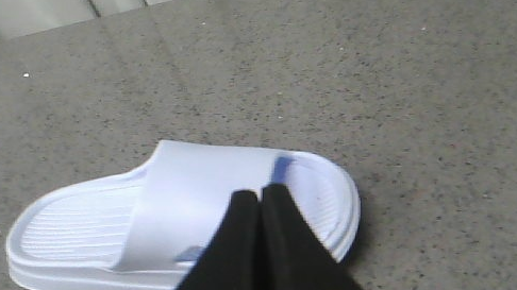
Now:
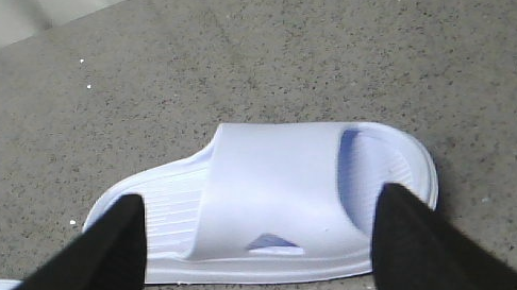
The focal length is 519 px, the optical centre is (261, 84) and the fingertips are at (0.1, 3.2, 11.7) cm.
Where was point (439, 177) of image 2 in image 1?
[362, 207]
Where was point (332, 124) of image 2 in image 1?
[268, 150]
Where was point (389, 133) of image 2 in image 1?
[320, 163]
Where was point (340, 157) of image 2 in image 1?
[273, 180]
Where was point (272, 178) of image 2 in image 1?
[205, 194]
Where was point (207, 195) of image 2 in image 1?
[139, 209]
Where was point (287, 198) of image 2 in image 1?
[217, 212]
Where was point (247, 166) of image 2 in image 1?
[182, 180]
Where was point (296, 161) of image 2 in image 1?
[230, 179]
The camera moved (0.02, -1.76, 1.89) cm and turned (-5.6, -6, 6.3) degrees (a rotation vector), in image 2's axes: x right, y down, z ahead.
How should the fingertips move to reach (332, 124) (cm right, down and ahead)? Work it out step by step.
Match in image 1: (268, 150)
Lens distortion: small
Corrected for the turn = (268, 150) rotated by (5.6, 6, -6.3) degrees = (327, 95)
Disparity in y = 95 − 124 = -29 px
Pixels from centre = 95 − 84 = 11 px
Depth = (focal length × move down − pixels from centre × move ahead) / disparity = (519 × (-1.76) − 11 × 1.89) / (-29) = (-913.44 − 20.79) / (-29) = -934.23 / (-29) = 32.2 cm
Right of the camera = (x − centre x) × depth / focal length = (332 − 261) × 32.2 / 519 = 4.4 cm
Down from the camera = (y − centre y) × depth / focal length = (124 − 84) × 32.2 / 519 = 2.5 cm
From the fingertips = (right, down, depth) − fingertips = (4.4, 2.5, 32.2) − (0.1, 3.2, 11.7) = (4.3, -0.7, 20.5) cm
Between the fingers? no
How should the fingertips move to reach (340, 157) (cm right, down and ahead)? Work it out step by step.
Match in image 1: (273, 180)
Lens distortion: small
Corrected for the turn = (273, 180) rotated by (5.6, 6, -6.3) degrees = (335, 124)
Disparity in y = 124 − 157 = -33 px
Pixels from centre = 124 − 84 = 40 px
Depth = (focal length × move down − pixels from centre × move ahead) / disparity = (519 × (-1.76) − 40 × 1.89) / (-33) = (-913.44 − 75.6) / (-33) = -989.04 / (-33) = 30.0 cm
Right of the camera = (x − centre x) × depth / focal length = (340 − 261) × 30.0 / 519 = 4.6 cm
Down from the camera = (y − centre y) × depth / focal length = (157 − 84) × 30.0 / 519 = 4.2 cm
From the fingertips = (right, down, depth) − fingertips = (4.6, 4.2, 30.0) − (0.1, 3.2, 11.7) = (4.5, 1.0, 18.3) cm
Between the fingers? no
